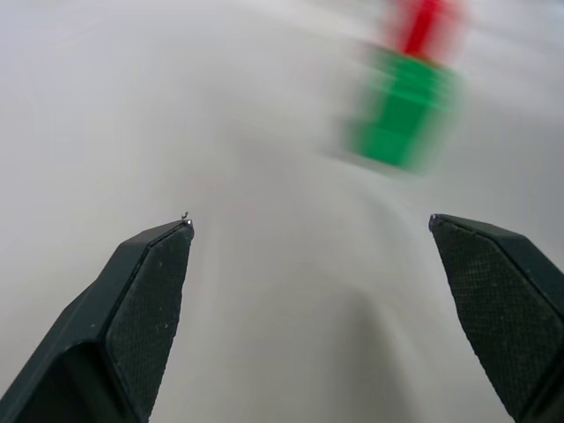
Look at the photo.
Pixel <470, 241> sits 0.082 metres from the camera.
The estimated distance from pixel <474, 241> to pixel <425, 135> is 0.093 metres.
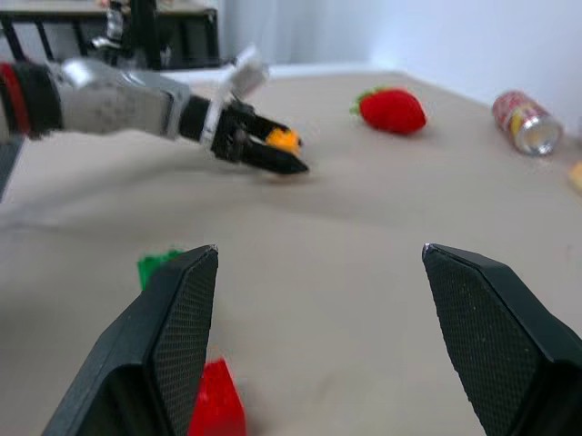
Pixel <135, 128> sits 0.368 metres from the camera.
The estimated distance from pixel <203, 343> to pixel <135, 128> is 0.333 metres.
